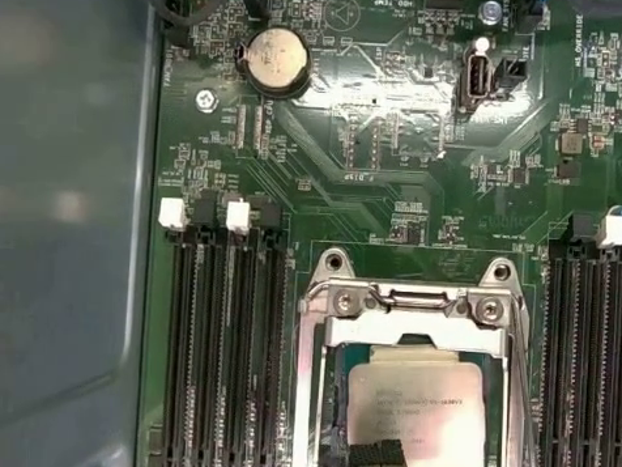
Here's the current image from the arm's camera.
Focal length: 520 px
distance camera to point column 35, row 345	0.123 m
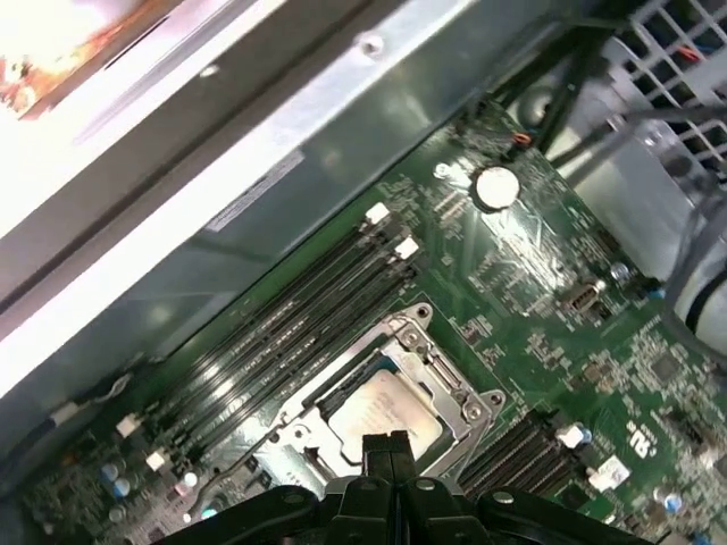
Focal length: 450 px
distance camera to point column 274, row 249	0.187 m
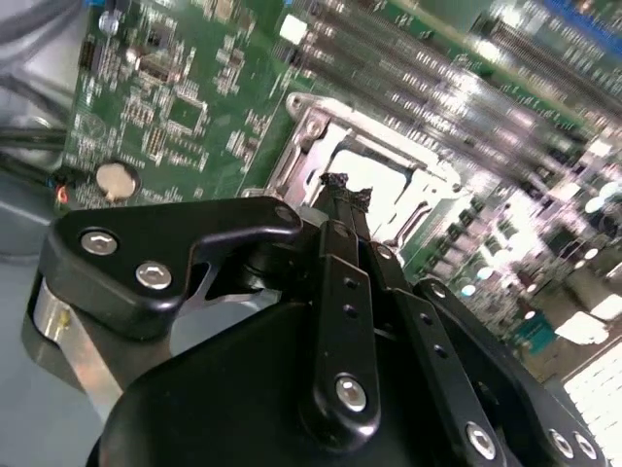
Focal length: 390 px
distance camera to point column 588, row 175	0.179 m
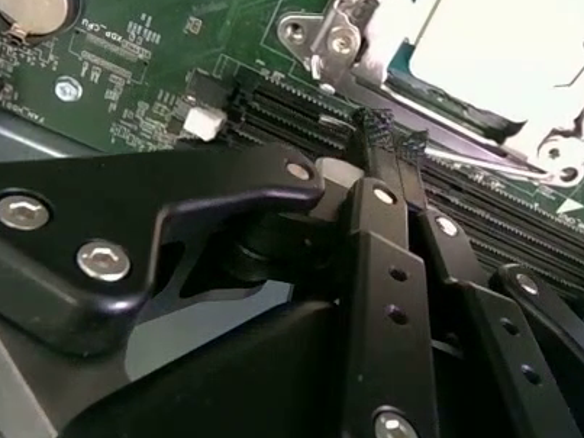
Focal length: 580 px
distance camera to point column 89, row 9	0.158 m
